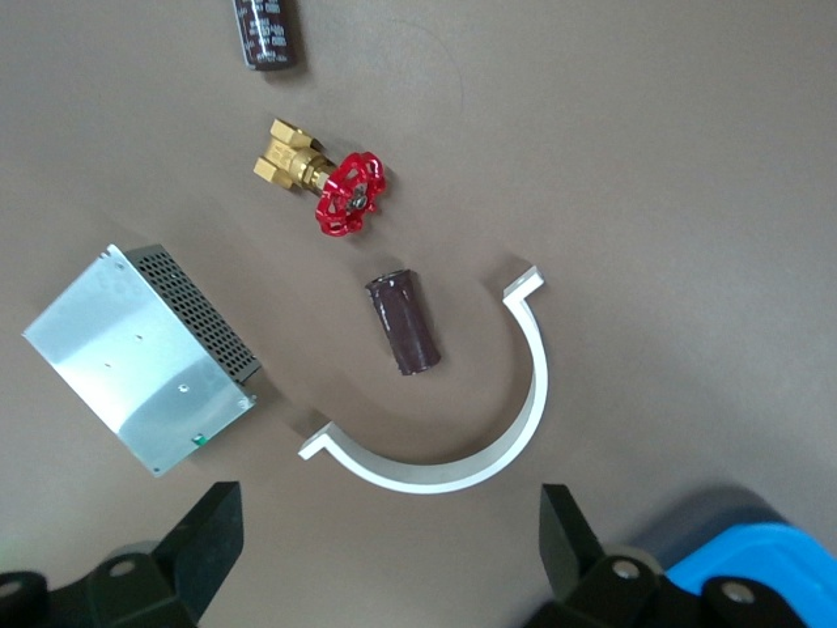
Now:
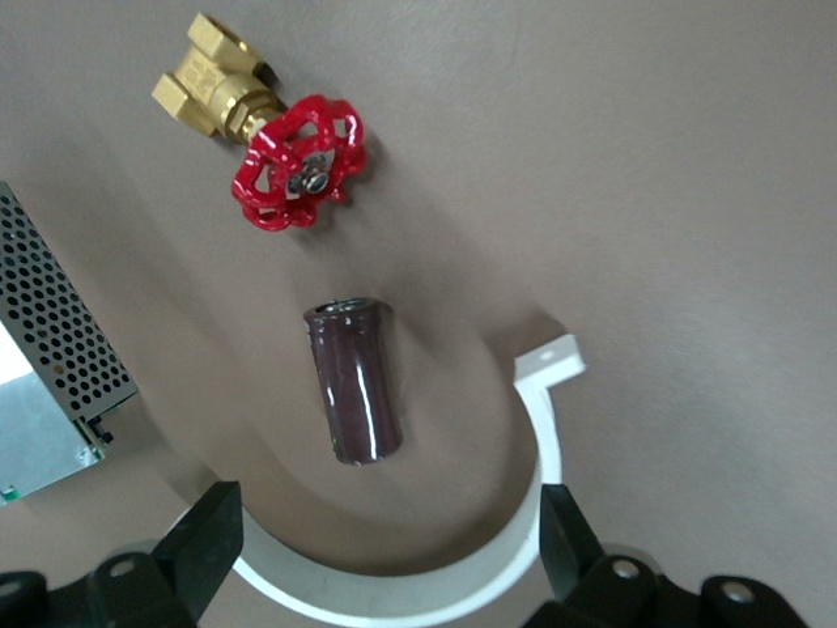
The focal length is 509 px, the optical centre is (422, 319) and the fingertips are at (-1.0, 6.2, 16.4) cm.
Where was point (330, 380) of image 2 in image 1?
[388, 322]
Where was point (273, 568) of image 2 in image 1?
[373, 465]
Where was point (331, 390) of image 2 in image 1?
[390, 329]
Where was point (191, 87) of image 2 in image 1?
[277, 162]
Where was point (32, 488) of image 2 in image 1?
[213, 433]
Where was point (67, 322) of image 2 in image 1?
[213, 324]
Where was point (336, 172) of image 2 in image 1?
[370, 194]
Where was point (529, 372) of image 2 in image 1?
[510, 292]
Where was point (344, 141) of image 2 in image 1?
[373, 175]
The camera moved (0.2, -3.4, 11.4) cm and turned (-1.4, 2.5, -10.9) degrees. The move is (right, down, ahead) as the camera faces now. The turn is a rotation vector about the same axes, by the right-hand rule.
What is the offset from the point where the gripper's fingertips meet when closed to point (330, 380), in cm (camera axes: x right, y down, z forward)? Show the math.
Same point in image 1: (388, 322)
Lens distortion: small
Without the rotation = (388, 322) rotated by (1.4, -2.5, 10.9) degrees = (367, 301)
Shift in y = 301 - 380 = -79 px
Pixels from centre = 301 - 319 = -18 px
Depth = (focal length * move down - pixels from centre * move ahead) / shift = (509 * (-3.4) - (-18) * 11.4) / (-79) = (-1730.6 - (-205.2)) / (-79) = -1525.4 / (-79) = 19.3 cm
Right of the camera = (x - centre x) * depth / focal length = (330 - 422) * 19.3 / 509 = -3.5 cm
Down from the camera = (y - centre y) * depth / focal length = (380 - 319) * 19.3 / 509 = 2.3 cm
From the fingertips = (right, down, depth) - fingertips = (-3.5, 2.3, 19.3) - (-1.0, 6.2, 16.4) = (-2.5, -3.9, 2.9) cm
Between the fingers? no
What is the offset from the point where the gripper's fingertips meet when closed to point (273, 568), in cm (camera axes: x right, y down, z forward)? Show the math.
Same point in image 1: (373, 465)
Lens distortion: small
Without the rotation = (373, 465) rotated by (1.4, -2.5, 10.9) degrees = (325, 439)
Shift in y = 439 - 568 = -129 px
Pixels from centre = 439 - 319 = 120 px
Depth = (focal length * move down - pixels from centre * move ahead) / shift = (509 * (-3.4) - 120 * 11.4) / (-129) = (-1730.6 - 1368) / (-129) = -3098.6 / (-129) = 24.0 cm
Right of the camera ~ -7.1 cm
Down from the camera ~ 11.9 cm
From the fingertips = (right, down, depth) - fingertips = (-7.1, 11.9, 24.0) - (-1.0, 6.2, 16.4) = (-6.1, 5.7, 7.6) cm
Between the fingers? no
